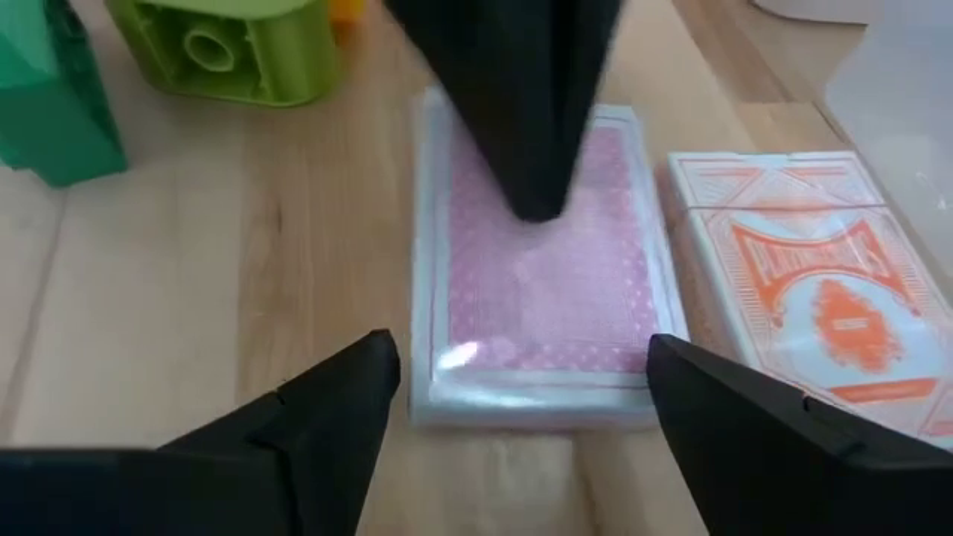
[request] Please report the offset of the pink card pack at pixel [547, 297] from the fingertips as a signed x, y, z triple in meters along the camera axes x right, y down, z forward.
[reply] 0.005, -0.012, 0.000
